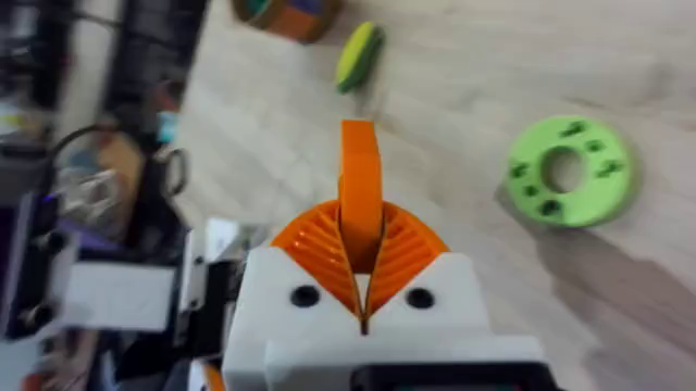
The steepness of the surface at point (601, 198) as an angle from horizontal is 0 deg.
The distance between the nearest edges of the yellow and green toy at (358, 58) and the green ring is 22.1 cm.
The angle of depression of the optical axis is 45 deg.
